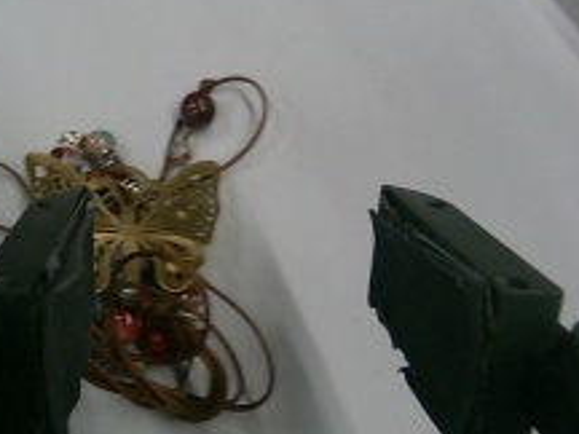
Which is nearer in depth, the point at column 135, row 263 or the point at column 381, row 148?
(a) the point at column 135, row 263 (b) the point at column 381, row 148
a
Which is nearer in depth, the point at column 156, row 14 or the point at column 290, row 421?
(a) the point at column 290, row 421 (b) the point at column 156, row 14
a
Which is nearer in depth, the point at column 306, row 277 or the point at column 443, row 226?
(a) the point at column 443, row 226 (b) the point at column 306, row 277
a
